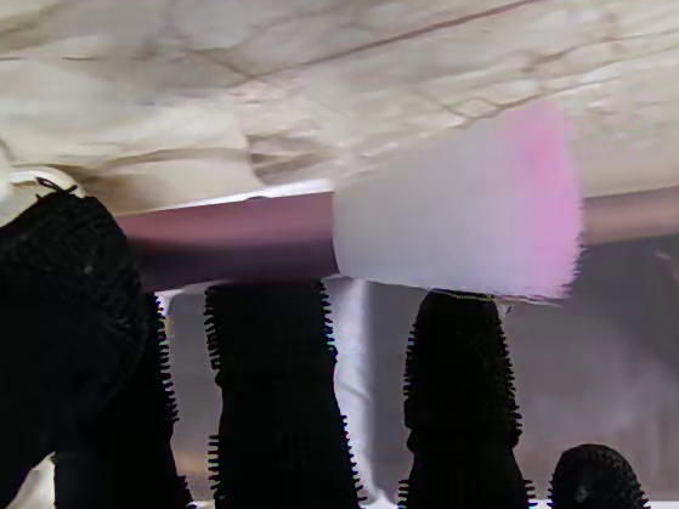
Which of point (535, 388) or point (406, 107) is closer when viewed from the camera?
point (406, 107)

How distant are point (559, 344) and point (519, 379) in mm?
38

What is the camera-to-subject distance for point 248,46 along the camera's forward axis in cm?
15.3

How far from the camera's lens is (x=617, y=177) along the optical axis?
1.337 feet

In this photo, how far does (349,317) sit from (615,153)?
26.4 cm

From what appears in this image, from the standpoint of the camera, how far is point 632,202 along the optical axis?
486 millimetres

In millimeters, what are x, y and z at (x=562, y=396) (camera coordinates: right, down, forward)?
(162, 103, 473)

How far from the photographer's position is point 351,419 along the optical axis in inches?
20.52

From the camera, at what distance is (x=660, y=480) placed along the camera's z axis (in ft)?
1.446

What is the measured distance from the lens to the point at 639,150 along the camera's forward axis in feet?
1.058

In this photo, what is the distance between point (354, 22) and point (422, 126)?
0.096m

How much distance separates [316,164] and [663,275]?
1.002ft

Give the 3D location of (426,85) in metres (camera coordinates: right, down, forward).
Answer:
(0.024, -0.046, 0.194)

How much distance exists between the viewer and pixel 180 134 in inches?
8.26

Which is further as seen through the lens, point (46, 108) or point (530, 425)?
point (530, 425)

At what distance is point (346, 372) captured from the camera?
1.745 ft

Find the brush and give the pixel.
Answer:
(351, 232)

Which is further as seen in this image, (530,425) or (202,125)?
(530,425)
